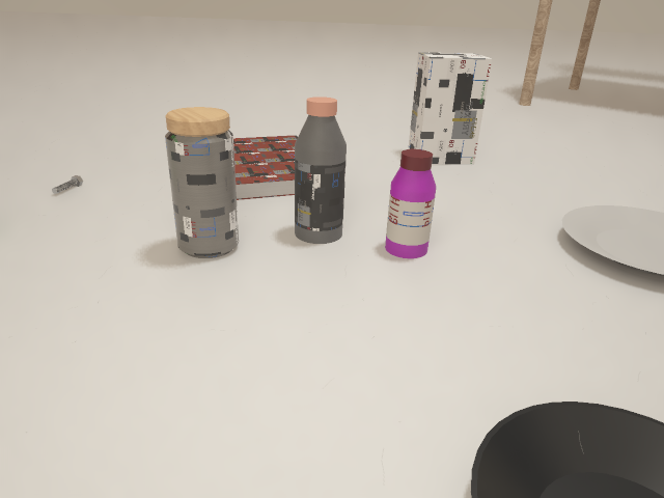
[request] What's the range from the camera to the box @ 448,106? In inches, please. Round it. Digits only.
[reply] 30
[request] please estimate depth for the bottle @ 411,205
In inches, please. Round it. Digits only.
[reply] 19
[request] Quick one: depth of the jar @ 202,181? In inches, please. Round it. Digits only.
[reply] 18
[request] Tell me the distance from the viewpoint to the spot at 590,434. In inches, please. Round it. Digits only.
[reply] 11
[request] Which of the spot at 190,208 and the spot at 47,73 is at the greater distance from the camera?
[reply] spot at 47,73
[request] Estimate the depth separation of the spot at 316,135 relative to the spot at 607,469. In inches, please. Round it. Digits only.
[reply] 8
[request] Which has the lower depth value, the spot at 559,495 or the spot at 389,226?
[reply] spot at 559,495
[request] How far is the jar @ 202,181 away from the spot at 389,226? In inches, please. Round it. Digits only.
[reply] 7
